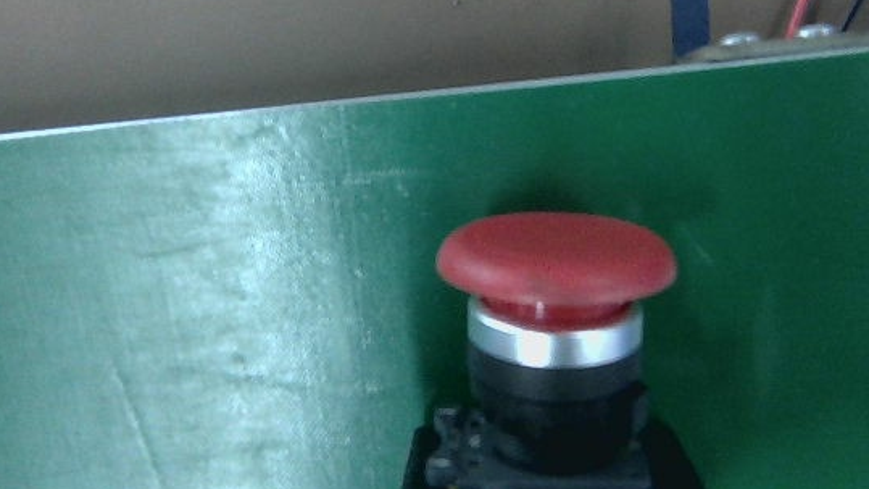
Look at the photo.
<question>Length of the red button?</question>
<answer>43 mm.</answer>
